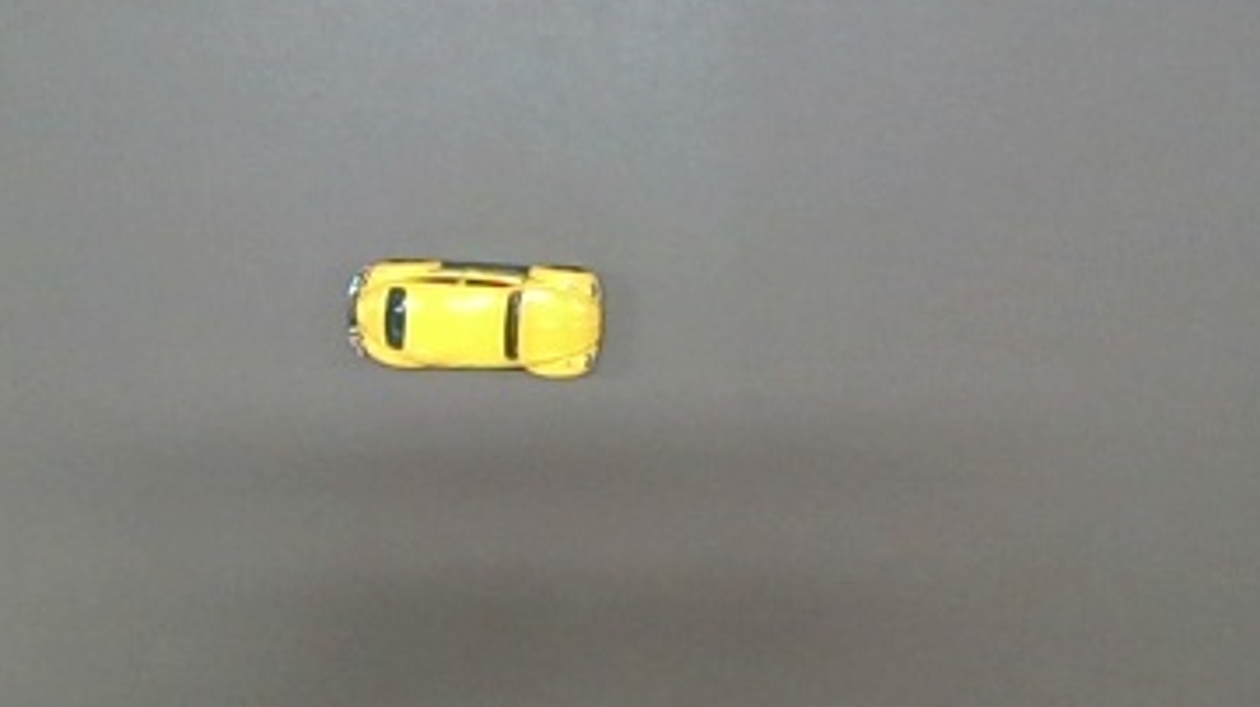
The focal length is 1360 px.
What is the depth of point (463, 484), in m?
0.615
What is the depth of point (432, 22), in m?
0.599
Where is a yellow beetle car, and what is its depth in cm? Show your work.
Position in the image: (421, 316)
Endpoints: (352, 310), (600, 324)
Apparent size = sqrt((600 - 352)^2 + (324 - 310)^2) = 248 px
Actual size: about 10.7 cm
Depth = focal length * actual size / apparent size = 1360 * 10.7 / 248 = 58.7 cm
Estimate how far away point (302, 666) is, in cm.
61.8
